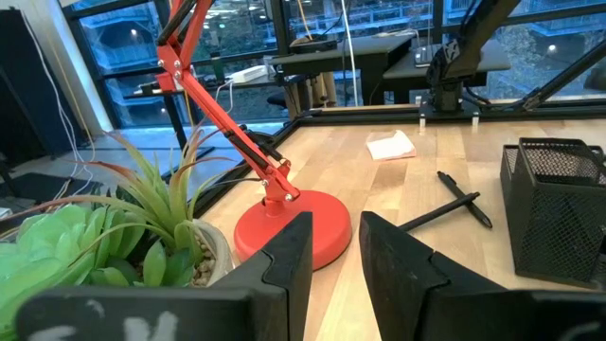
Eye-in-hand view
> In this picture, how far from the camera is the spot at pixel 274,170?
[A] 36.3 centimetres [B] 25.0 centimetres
[A] 36.3 centimetres
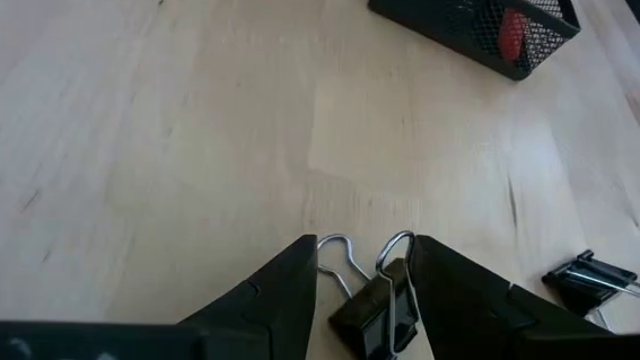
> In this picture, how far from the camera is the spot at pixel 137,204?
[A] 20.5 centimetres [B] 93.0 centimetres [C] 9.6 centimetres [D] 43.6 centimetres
[C] 9.6 centimetres
